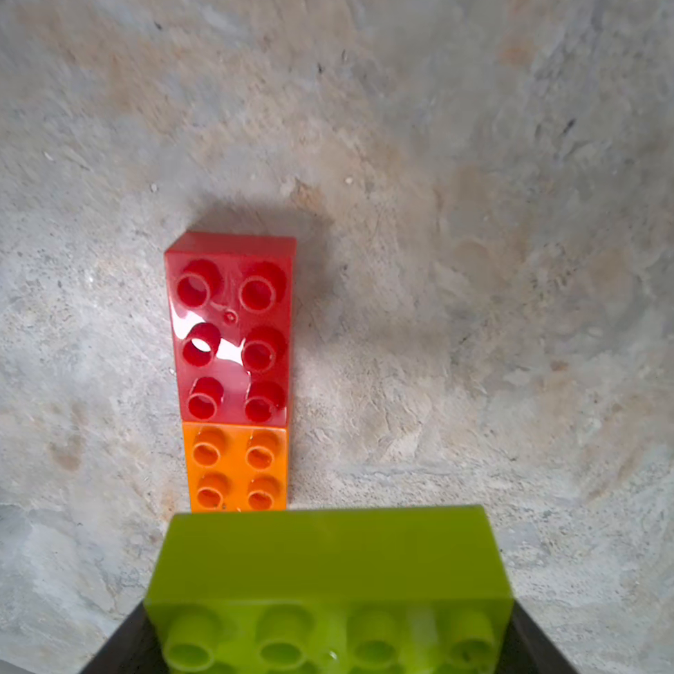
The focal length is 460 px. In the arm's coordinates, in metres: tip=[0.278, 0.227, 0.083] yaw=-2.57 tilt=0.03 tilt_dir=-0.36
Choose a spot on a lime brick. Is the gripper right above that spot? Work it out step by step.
Lime brick: at (356, 605)
Going straight down, the gripper lands at: (322, 616)
Offset right in the image ≈ 0.006 m
Offset up in the image ≈ 0.018 m
Image right, in the arm's axes = (cos(yaw), sin(yaw)) = (cos(-2.57), sin(-2.57)) = (-0.841, -0.541)
Image up, in the arm's axes = (-sin(yaw), cos(yaw)) = (0.541, -0.841)
Move = offset right × image right + offset up × image up = 0.006 × (-0.841, -0.541) + 0.018 × (0.541, -0.841) = (0.005, -0.018) m
Target = tip + move = (0.278, 0.227) + (0.005, -0.018) = (0.283, 0.209) m
Length of the move = √(0.005² + (-0.018)²) = 0.019 m
Lined up (within 0.02 m)? 0.019 < 0.02, so yes
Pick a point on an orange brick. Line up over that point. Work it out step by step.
Orange brick: at (236, 457)
Going straight down, the gripper lands at: (322, 616)
Offset right in the image ≈ -0.028 m
Offset up in the image ≈ -0.002 m
Image right, in the arm's axes = (cos(yaw), sin(yaw)) = (cos(-2.57), sin(-2.57)) = (-0.841, -0.541)
Image up, in the arm's axes = (-sin(yaw), cos(yaw)) = (0.541, -0.841)
Move = offset right × image right + offset up × image up = -0.028 × (-0.841, -0.541) + (-0.002) × (0.541, -0.841) = (0.022, 0.017) m
Target = tip + move = (0.278, 0.227) + (0.022, 0.017) = (0.300, 0.244) m
Length of the move = √(0.022² + 0.017²) = 0.028 m
Lined up to begin with (within 0.02 m)? 0.028 ≥ 0.02, so no
